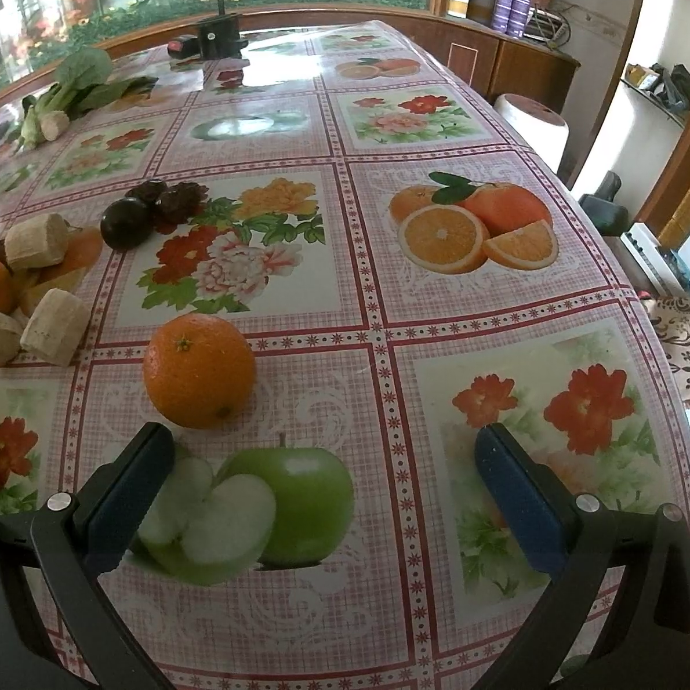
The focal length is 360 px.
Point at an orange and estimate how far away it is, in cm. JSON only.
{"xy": [200, 369], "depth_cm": 9.6}
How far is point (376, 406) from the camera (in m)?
0.116
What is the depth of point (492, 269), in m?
0.143
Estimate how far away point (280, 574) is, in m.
0.086
